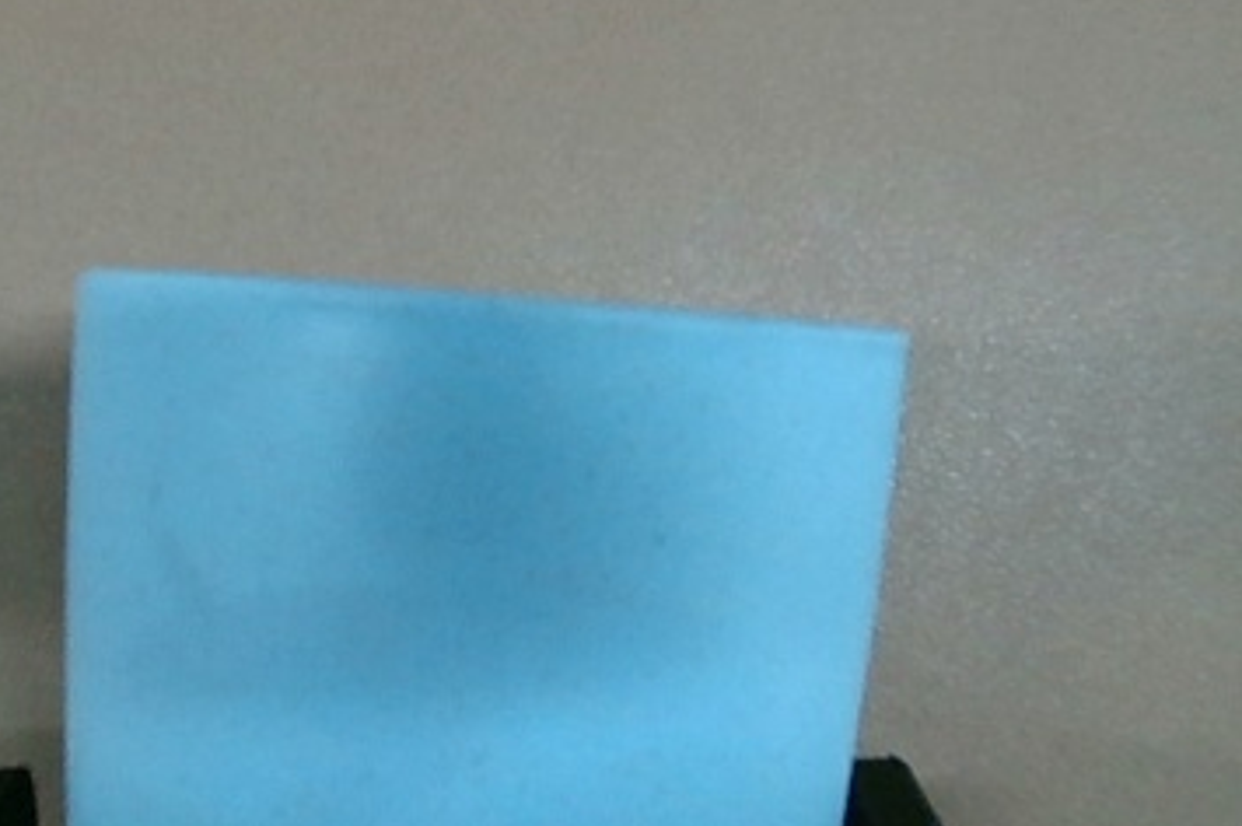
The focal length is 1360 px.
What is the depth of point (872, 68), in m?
0.175
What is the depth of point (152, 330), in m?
0.107
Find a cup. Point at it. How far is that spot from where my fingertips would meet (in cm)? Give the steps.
Where the fingertips would meet: pixel (441, 789), depth ≈ 16.4 cm
Cup: pixel (470, 596), depth ≈ 10.4 cm
Ahead = object depth − fingertip depth = 10.4 − 16.4 = -6.0 cm
Right of the fingertips ≈ 0.6 cm
Down from the fingertips ≈ -3.7 cm
Total distance = √(ahead² + right² + down²) = √((-6.0)² + 0.6² + (-3.7)²) = 7.1 cm
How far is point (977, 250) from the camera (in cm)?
17.2
